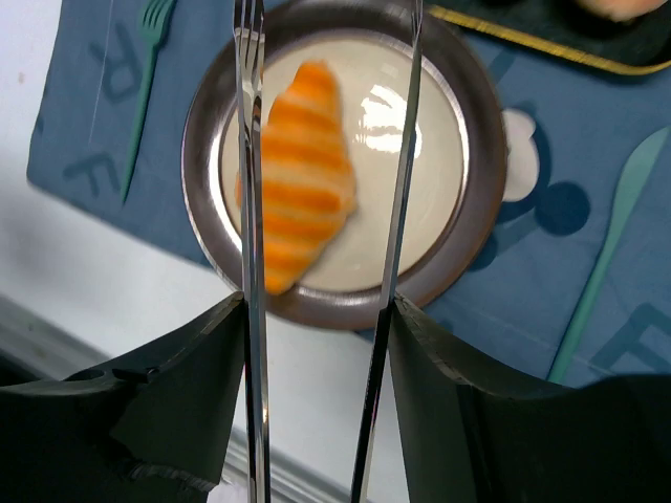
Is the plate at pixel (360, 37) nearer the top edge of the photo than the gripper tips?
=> Yes.
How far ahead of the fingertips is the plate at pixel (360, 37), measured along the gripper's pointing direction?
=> Something like 200 millimetres.
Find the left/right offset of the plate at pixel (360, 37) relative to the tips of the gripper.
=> 21 millimetres right to line up with the plate at pixel (360, 37).
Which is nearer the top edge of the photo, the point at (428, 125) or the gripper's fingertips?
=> The point at (428, 125) is nearer the top of the photo than the gripper's fingertips.
